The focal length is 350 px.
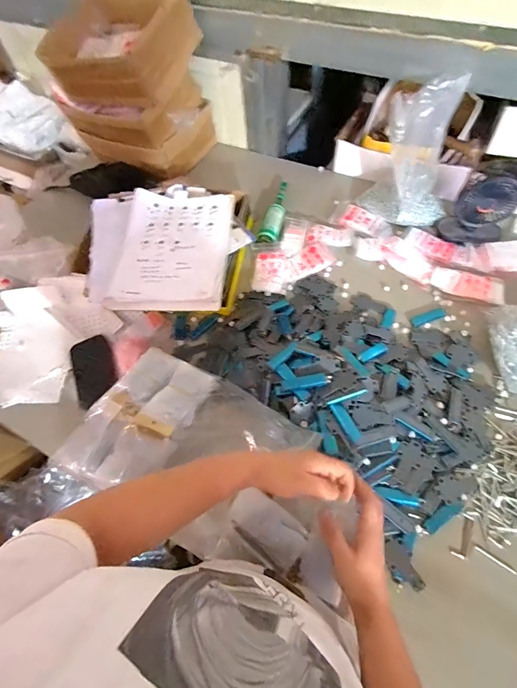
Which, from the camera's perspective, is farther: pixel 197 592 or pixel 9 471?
pixel 9 471

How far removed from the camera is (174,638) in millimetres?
260

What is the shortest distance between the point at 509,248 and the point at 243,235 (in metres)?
0.62

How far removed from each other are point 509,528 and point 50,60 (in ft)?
4.54

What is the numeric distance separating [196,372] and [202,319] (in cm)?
17.9

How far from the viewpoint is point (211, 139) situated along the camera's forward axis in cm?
106.5

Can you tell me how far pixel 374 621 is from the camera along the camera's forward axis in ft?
1.30

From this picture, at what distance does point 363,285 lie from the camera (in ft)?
2.67

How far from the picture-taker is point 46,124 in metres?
1.10

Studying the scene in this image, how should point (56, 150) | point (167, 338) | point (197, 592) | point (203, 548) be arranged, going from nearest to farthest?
point (197, 592) < point (203, 548) < point (167, 338) < point (56, 150)

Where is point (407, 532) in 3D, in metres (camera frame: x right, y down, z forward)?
(0.231, 0.293, 0.549)

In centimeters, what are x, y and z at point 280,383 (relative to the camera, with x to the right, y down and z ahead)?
(3.9, 7.2, 63.9)

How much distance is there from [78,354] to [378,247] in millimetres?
727

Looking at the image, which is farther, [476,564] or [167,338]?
[167,338]

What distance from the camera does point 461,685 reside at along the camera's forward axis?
0.55 m

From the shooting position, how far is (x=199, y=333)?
2.553 ft

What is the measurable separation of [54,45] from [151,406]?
0.95 m

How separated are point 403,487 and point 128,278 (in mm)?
620

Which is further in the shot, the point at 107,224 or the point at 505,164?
the point at 505,164

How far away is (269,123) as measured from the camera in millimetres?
1031

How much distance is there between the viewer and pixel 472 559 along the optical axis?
61.1 centimetres

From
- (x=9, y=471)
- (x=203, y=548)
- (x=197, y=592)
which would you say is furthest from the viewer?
(x=9, y=471)

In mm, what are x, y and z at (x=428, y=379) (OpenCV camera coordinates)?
(321, 66, 667)
